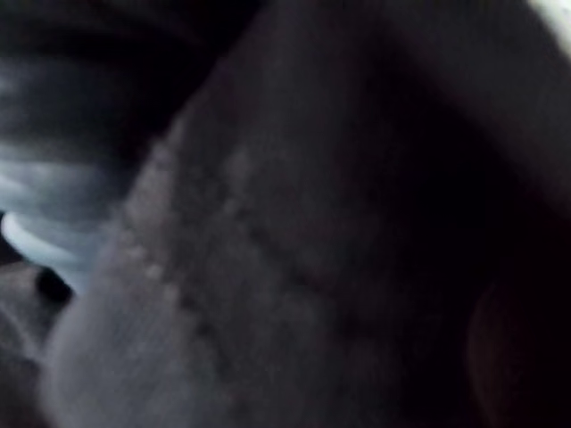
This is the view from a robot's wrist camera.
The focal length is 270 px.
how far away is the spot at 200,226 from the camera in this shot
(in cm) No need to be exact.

6 cm.

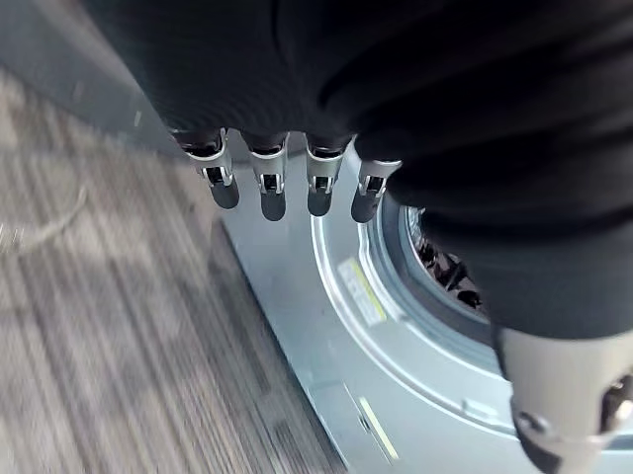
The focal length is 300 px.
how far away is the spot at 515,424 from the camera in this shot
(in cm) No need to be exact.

11 cm.

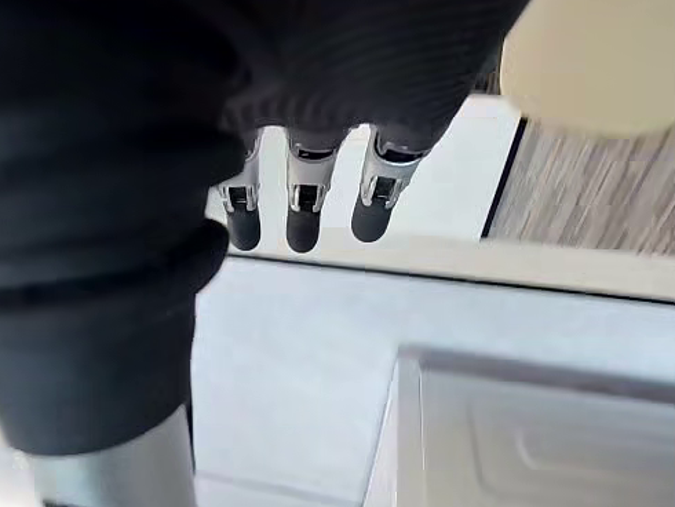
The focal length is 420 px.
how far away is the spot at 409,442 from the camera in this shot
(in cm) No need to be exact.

47 cm.

